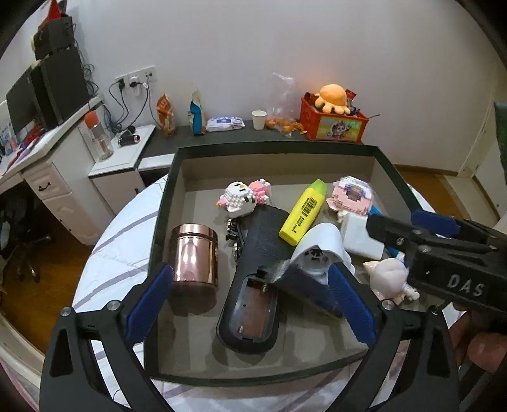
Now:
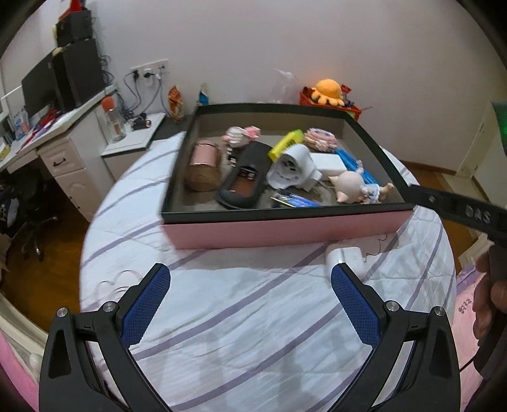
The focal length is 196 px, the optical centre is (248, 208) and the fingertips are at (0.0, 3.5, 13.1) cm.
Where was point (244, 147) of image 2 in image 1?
[249, 216]
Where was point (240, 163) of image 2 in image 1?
[247, 261]
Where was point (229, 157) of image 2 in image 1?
[229, 237]
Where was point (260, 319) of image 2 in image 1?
out of view
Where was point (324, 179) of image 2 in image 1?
[354, 261]
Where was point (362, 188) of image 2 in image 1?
[404, 288]
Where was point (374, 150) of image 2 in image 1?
[410, 203]
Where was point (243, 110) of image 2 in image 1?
[245, 151]
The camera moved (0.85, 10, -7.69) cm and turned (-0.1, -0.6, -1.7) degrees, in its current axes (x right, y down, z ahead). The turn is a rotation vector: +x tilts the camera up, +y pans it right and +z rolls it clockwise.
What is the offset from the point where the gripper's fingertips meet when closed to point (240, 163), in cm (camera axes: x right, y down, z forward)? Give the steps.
In image 1: (247, 261)
Lens distortion: small
Without the rotation = (247, 261) rotated by (0.1, 0.6, 1.7) degrees = (247, 261)
Disparity in y = 261 - 163 = 98 px
Pixels from centre = 261 - 208 = 53 px
Depth = (focal length * move down - pixels from centre * move ahead) / disparity = (196 * 10 - 53 * (-7.69)) / 98 = (1960 - (-407.57)) / 98 = 2367.57 / 98 = 24.2 cm
Right of the camera = (x - centre x) * depth / focal length = (240 - 248) * 24.2 / 196 = -1.0 cm
Down from the camera = (y - centre y) * depth / focal length = (163 - 208) * 24.2 / 196 = -5.6 cm
From the fingertips = (right, down, depth) - fingertips = (-1.0, -5.6, 24.2) - (0.0, 3.5, 13.1) = (-1.0, -9.1, 11.1) cm
Between the fingers? no
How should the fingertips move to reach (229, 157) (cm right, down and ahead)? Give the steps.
In image 1: (229, 237)
Lens distortion: small
Without the rotation = (229, 237) rotated by (0.1, 0.6, 1.7) degrees = (230, 236)
Disparity in y = 236 - 157 = 79 px
Pixels from centre = 236 - 208 = 28 px
Depth = (focal length * move down - pixels from centre * move ahead) / disparity = (196 * 10 - 28 * (-7.69)) / 79 = (1960 - (-215.32)) / 79 = 2175.32 / 79 = 27.5 cm
Right of the camera = (x - centre x) * depth / focal length = (229 - 248) * 27.5 / 196 = -2.7 cm
Down from the camera = (y - centre y) * depth / focal length = (157 - 208) * 27.5 / 196 = -7.2 cm
From the fingertips = (right, down, depth) - fingertips = (-2.7, -7.2, 27.5) - (0.0, 3.5, 13.1) = (-2.7, -10.7, 14.4) cm
Between the fingers? no
